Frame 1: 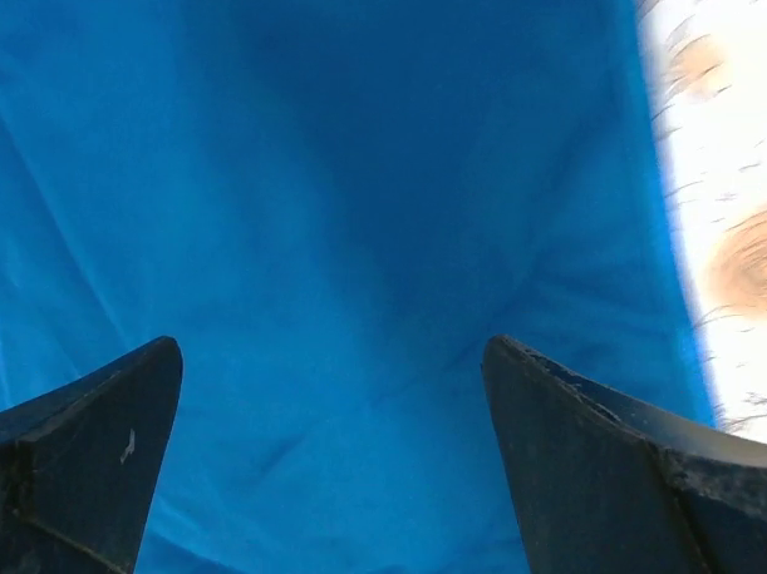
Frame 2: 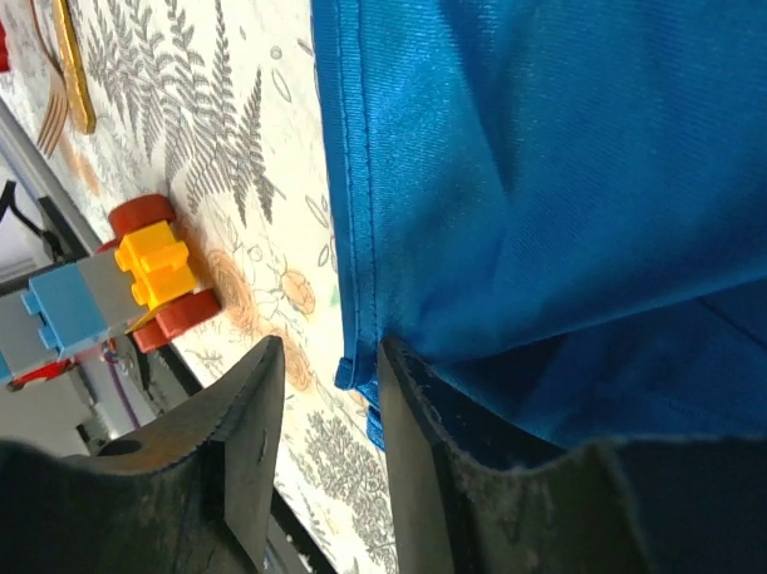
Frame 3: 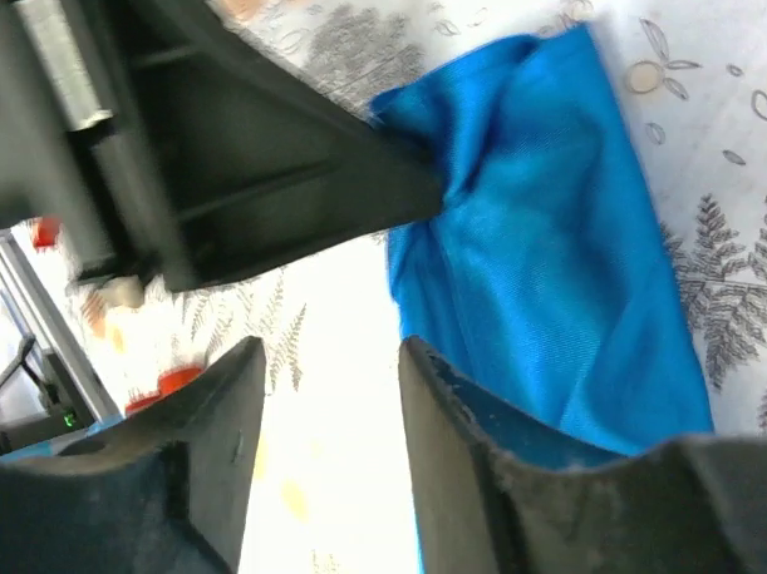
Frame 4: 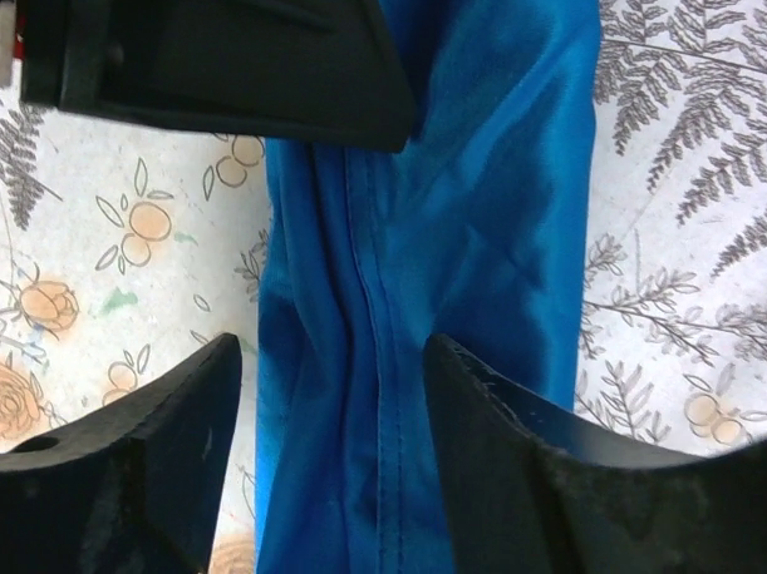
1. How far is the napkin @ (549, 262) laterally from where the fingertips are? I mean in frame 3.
right 60 millimeters
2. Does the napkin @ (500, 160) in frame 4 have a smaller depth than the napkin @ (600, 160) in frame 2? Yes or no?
no
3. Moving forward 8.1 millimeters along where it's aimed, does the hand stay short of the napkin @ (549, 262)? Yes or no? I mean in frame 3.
yes
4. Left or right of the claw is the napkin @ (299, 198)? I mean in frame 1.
left
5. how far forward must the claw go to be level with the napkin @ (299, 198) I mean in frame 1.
roughly 76 millimeters
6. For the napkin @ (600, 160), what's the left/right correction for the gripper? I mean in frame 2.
right 46 millimeters
